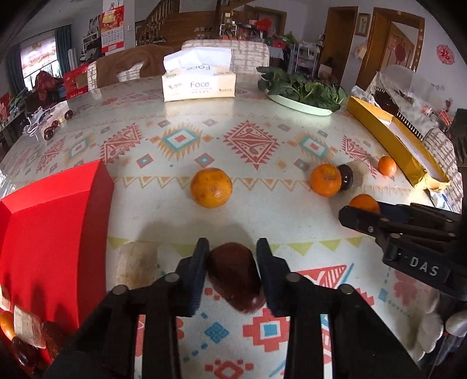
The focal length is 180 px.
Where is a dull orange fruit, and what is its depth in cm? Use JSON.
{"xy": [211, 186], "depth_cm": 13.6}
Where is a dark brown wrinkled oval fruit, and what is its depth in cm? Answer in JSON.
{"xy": [231, 266], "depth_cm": 10.2}
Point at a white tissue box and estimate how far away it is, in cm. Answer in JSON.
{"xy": [203, 80], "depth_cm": 27.9}
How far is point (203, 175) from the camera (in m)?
0.138
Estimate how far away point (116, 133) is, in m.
0.228
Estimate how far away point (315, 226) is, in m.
0.149
